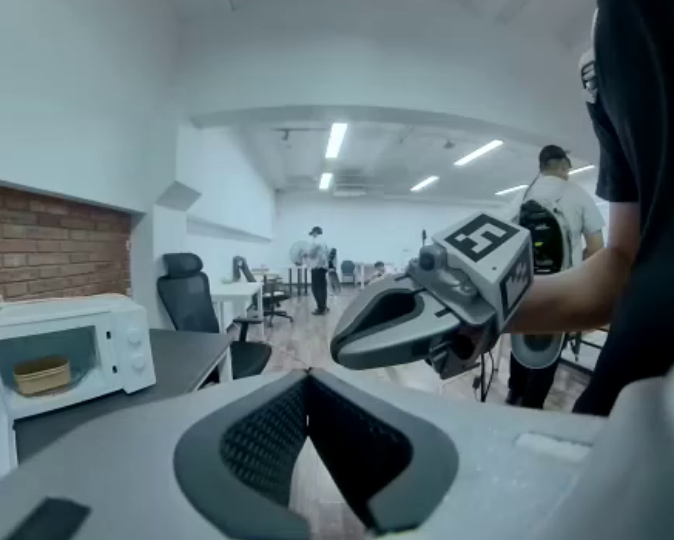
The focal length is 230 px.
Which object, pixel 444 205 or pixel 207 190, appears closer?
pixel 207 190

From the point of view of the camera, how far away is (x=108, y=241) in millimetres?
966

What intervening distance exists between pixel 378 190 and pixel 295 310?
2966mm

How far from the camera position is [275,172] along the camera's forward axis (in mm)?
4496

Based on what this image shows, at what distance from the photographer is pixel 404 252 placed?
5048mm

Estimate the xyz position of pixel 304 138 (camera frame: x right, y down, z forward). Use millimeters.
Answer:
(-496, -2154, 3408)

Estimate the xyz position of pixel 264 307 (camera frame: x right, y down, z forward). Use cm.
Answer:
(-103.0, 55.5, 321.6)

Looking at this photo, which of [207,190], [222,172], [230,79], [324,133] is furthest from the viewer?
[324,133]

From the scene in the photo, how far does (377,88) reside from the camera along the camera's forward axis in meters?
1.35

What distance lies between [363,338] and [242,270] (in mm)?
3520

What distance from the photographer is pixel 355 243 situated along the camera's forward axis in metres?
4.95

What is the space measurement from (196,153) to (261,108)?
0.59 meters

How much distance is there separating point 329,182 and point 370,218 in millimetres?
1176

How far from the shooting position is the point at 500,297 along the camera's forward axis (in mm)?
167

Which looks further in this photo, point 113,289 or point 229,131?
point 229,131

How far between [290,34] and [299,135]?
213.9 cm

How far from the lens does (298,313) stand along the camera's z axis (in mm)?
3894

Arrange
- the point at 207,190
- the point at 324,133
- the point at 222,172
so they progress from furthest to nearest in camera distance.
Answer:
1. the point at 324,133
2. the point at 222,172
3. the point at 207,190

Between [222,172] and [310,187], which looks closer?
[222,172]

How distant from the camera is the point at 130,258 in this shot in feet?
3.80

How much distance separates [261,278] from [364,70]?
354.2 cm

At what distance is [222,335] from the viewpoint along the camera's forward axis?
104.3 centimetres

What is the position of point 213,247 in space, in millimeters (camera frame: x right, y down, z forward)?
(-1557, -269, 2678)
